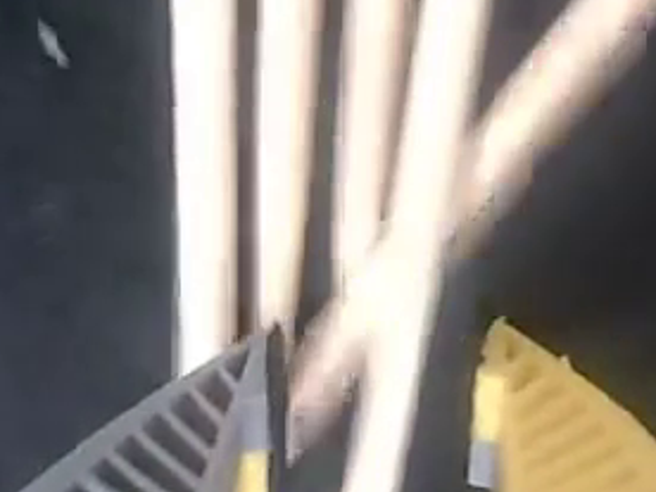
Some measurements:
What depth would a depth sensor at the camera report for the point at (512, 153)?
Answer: 11.9 centimeters.
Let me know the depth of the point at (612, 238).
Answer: 12.3 centimeters.
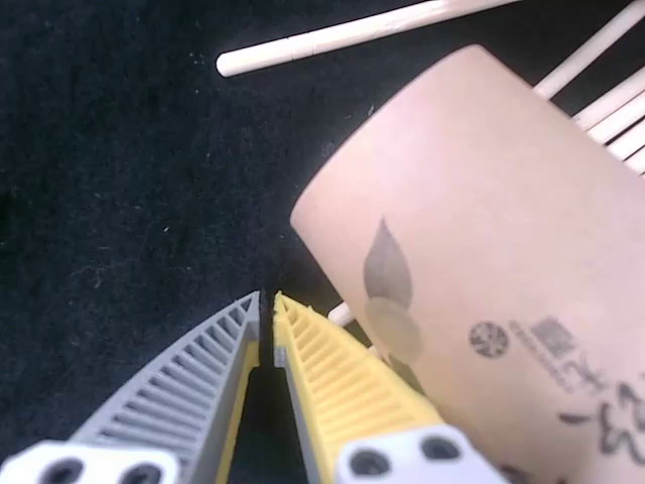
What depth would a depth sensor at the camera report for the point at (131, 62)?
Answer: 13.0 centimeters.
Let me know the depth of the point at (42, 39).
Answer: 12.9 centimeters.
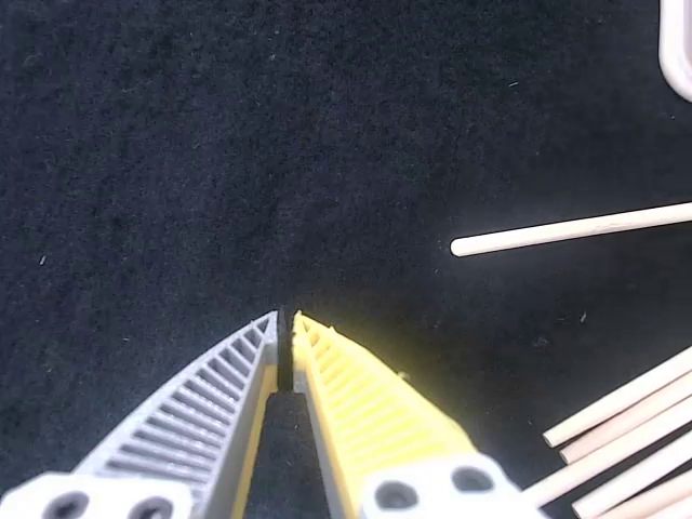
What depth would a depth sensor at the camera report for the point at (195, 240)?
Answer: 16.8 centimeters.
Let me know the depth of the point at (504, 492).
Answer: 7.3 centimeters.
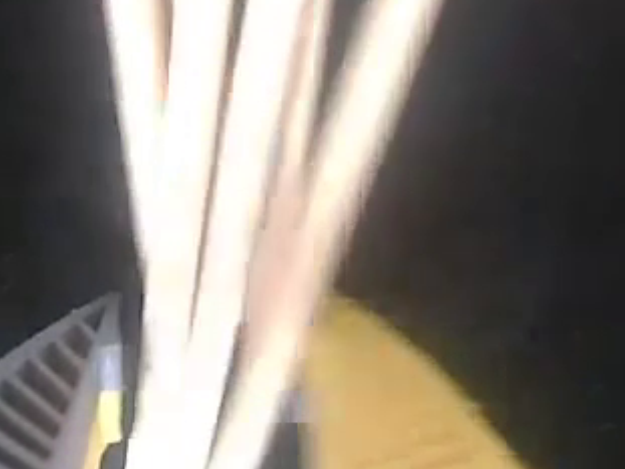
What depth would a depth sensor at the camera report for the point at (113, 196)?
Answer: 11.8 centimeters.
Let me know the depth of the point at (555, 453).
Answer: 13.9 centimeters.
